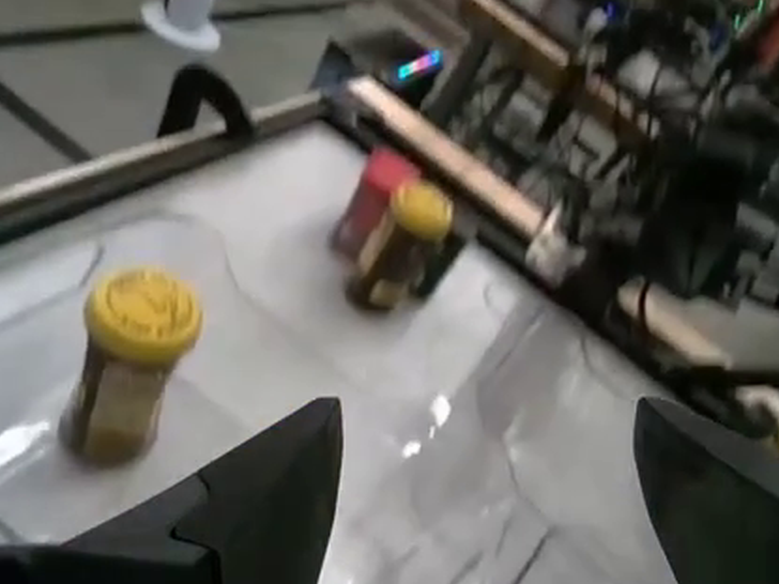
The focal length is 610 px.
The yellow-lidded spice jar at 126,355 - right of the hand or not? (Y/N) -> N.
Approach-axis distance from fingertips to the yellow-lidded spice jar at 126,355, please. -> 14.4 centimeters.
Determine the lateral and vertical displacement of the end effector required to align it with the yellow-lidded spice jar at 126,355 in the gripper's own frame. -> 14.6 centimeters to the left / 4.8 centimeters down.
